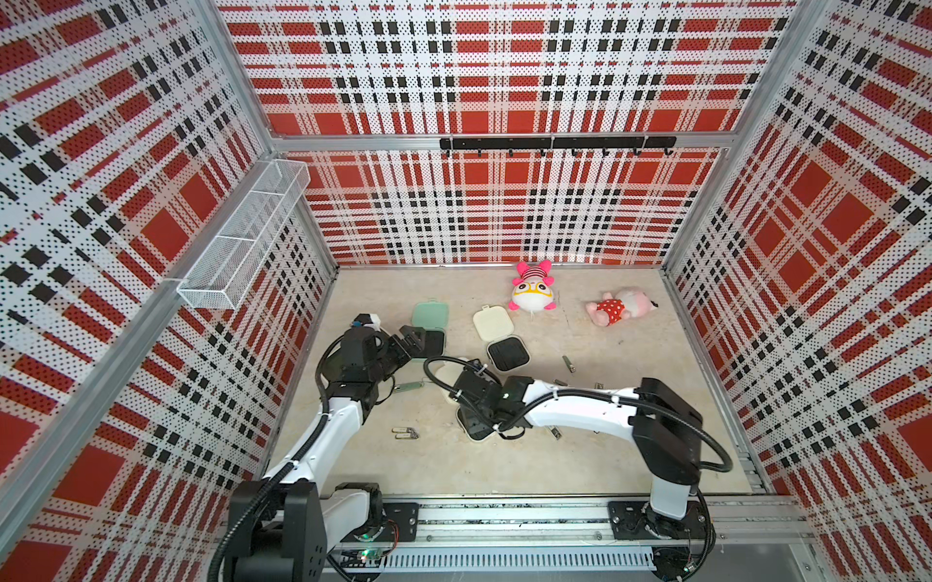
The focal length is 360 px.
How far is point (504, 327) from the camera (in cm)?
105.7
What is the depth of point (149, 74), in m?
0.604
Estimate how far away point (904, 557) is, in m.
0.579
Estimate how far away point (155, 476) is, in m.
0.608
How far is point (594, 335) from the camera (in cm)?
106.1
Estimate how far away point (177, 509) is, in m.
0.651
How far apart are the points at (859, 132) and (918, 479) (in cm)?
58.6
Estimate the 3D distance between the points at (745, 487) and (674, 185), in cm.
80.1
